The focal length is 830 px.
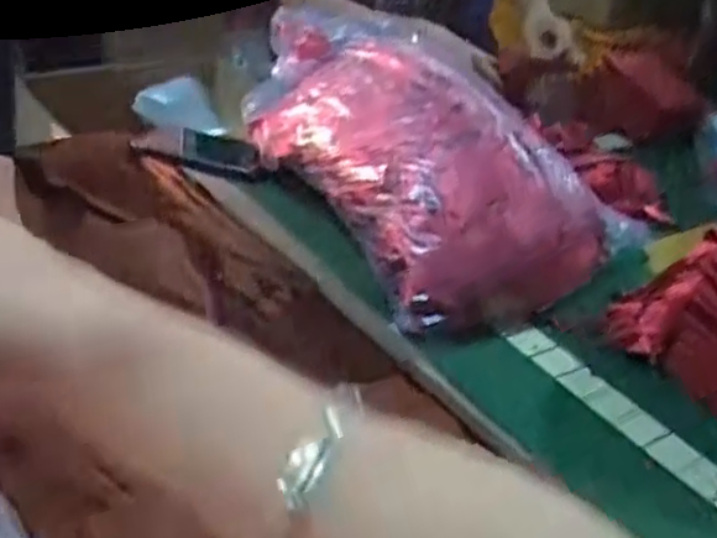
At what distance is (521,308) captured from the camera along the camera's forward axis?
2.417 feet

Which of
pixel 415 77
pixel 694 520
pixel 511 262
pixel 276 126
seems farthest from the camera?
pixel 276 126

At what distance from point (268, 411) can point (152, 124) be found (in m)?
1.39

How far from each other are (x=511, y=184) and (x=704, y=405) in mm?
252

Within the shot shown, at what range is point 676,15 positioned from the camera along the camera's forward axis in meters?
1.57

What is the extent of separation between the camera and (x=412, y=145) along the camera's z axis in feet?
2.46

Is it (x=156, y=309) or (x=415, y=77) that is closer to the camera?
(x=156, y=309)

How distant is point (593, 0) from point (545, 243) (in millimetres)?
1319

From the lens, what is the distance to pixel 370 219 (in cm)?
77.5

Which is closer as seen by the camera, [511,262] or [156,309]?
[156,309]

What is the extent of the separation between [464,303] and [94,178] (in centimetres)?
41.9

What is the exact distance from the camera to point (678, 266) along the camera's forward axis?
0.71 metres

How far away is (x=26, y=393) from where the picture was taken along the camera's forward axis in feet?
0.72

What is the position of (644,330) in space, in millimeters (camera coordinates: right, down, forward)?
(252, 54, 731)

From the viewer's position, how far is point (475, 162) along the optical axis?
0.75 m

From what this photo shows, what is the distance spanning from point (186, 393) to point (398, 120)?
23.61 inches

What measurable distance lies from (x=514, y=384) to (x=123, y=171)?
1.574ft

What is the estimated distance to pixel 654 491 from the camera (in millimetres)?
633

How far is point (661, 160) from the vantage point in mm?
1266

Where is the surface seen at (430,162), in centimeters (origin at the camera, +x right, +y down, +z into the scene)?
(6.5, -9.6, 75.1)

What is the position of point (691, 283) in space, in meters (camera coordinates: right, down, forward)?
(0.281, 0.012, 0.700)

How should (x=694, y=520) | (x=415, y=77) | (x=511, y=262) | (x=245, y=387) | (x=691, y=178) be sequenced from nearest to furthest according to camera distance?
(x=245, y=387) → (x=694, y=520) → (x=511, y=262) → (x=415, y=77) → (x=691, y=178)

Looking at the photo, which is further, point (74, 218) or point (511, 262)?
point (74, 218)
